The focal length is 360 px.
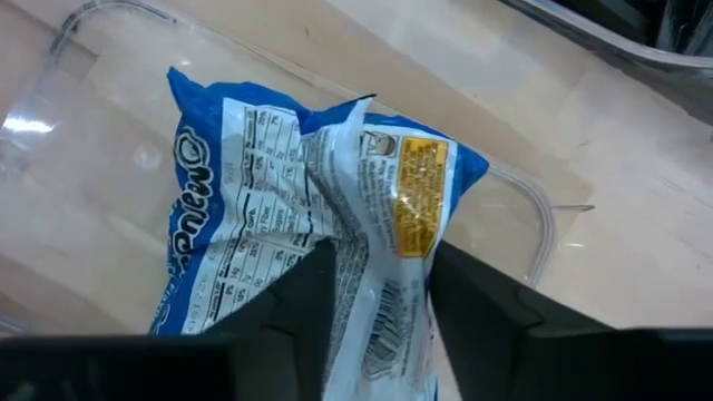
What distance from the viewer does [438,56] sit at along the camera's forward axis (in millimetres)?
157

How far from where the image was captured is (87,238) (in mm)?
149

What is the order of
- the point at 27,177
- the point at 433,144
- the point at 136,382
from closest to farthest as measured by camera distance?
the point at 136,382 → the point at 433,144 → the point at 27,177

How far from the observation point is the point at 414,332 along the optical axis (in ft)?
0.335

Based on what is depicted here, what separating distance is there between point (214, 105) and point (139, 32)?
0.076 meters

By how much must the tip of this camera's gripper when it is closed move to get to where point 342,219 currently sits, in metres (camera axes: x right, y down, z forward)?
(-0.014, -0.012, 0.000)

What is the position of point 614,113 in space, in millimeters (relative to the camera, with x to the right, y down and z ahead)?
(115, -37, 160)

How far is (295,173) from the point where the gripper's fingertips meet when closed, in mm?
39

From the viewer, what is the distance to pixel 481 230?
15.7 centimetres

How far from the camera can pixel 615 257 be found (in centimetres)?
15.9

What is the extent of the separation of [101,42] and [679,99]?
0.807 ft

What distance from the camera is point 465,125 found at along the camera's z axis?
158 mm

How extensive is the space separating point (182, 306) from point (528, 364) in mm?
101

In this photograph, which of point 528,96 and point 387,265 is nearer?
point 387,265

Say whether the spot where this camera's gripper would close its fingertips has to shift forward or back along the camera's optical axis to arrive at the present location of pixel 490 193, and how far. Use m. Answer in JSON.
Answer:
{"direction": "forward", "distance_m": 0.048}

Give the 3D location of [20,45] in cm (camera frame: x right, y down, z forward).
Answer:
(-13.8, -6.3, 14.9)

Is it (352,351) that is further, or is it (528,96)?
(528,96)

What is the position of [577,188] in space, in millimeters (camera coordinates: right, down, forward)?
(98, -4, 159)

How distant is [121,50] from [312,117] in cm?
9.7

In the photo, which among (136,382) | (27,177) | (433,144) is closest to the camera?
(136,382)

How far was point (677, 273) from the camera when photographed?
0.160 m

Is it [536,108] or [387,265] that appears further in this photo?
[536,108]

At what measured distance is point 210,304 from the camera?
114mm

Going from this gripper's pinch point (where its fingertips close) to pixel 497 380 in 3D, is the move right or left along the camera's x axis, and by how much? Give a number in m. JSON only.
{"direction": "right", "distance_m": 0.018}

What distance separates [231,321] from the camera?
0.062m

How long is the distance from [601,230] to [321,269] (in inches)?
5.41

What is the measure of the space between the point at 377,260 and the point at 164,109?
112mm
